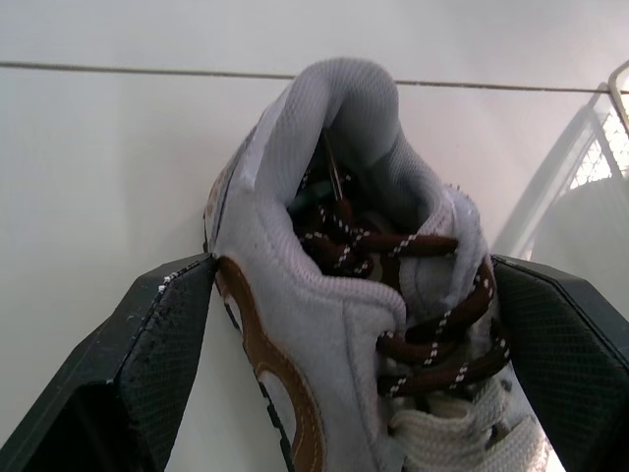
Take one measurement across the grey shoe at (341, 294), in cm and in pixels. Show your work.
Physical span: about 6.2 cm
Edges: (237, 326), (487, 250)
Apparent span = sqrt((487 - 237)^2 + (326 - 250)^2) = 261 px
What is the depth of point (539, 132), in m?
0.216
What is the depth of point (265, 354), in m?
0.086
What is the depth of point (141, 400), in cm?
6.1
